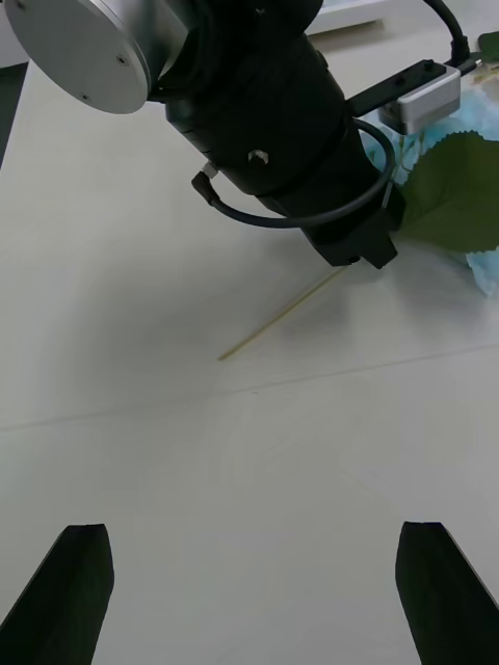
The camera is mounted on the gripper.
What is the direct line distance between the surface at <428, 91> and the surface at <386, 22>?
39.2 cm.
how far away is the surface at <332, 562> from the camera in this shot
25.8 cm.
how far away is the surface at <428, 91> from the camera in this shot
24.1 cm.
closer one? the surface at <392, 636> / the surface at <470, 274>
The surface at <392, 636>.
